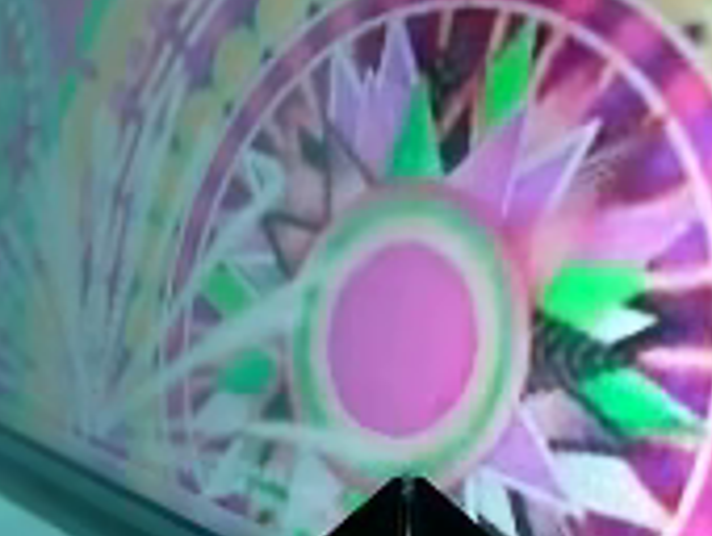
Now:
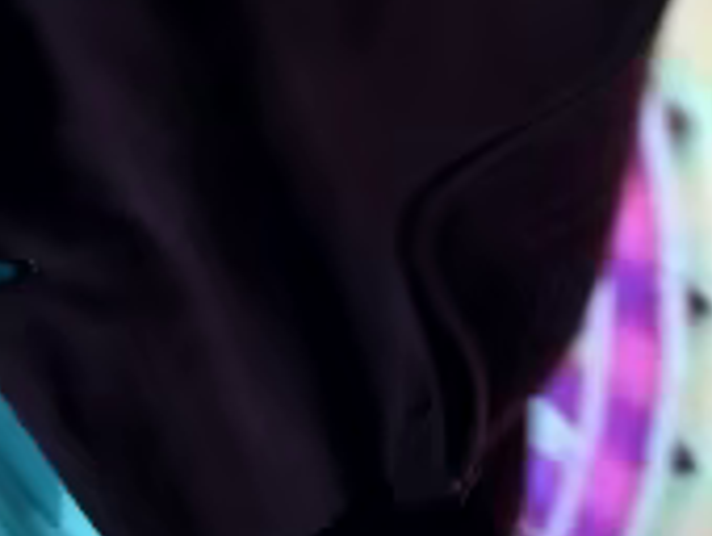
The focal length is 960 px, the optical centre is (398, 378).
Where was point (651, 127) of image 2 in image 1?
out of view
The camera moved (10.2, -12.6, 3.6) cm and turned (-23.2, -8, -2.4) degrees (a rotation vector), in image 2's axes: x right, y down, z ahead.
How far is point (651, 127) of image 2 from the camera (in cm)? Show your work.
Same point in image 1: out of view, so can't triangulate
Estimated depth ≈ 19.9 cm
